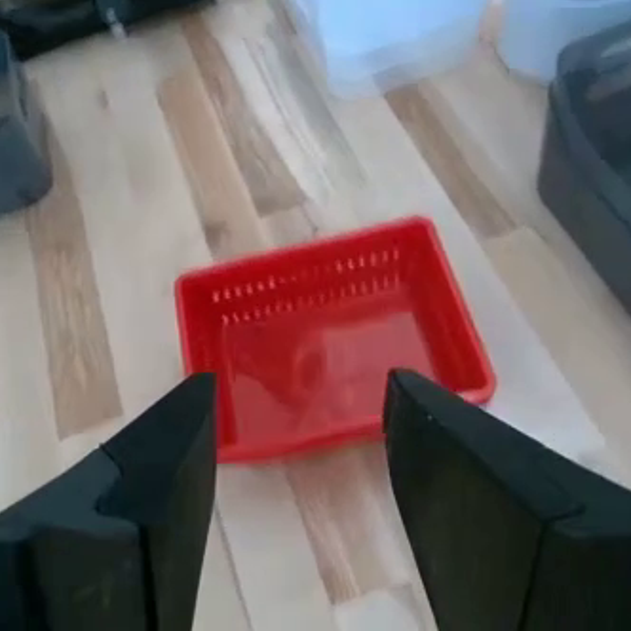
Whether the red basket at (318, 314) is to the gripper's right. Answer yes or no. yes
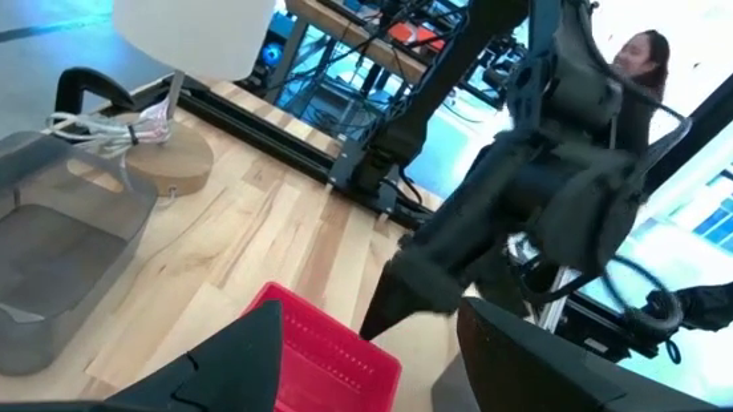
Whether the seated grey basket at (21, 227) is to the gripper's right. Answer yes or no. no
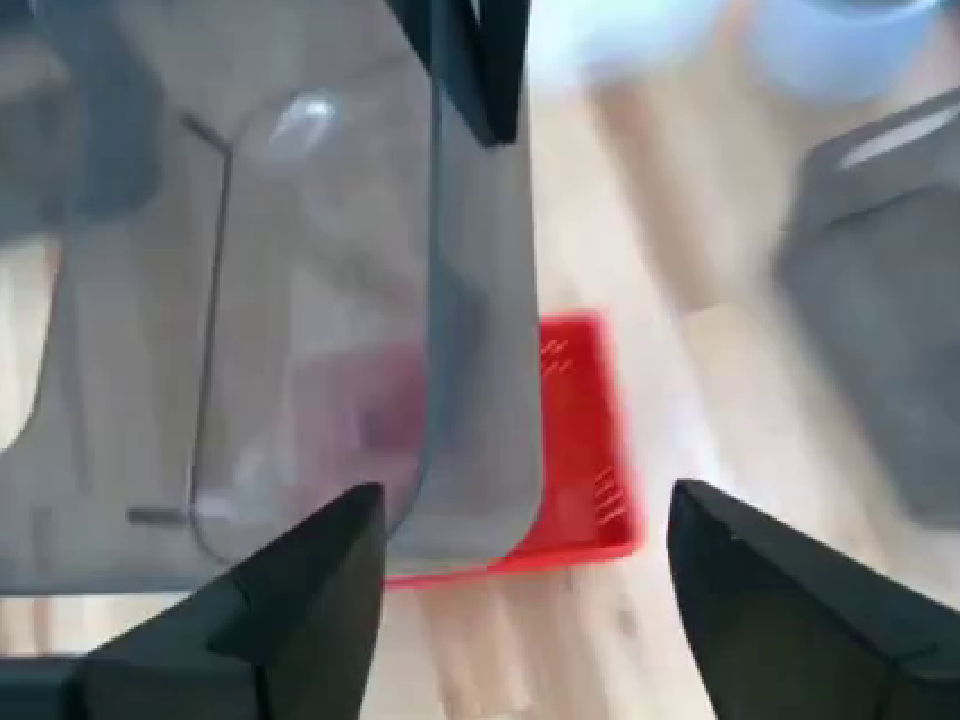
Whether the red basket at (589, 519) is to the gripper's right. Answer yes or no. yes
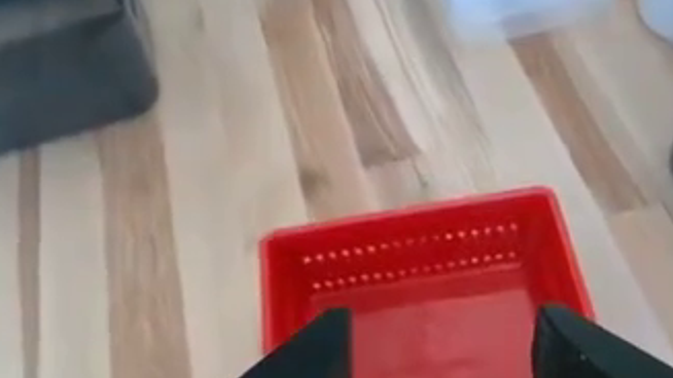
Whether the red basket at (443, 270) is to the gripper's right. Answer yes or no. yes
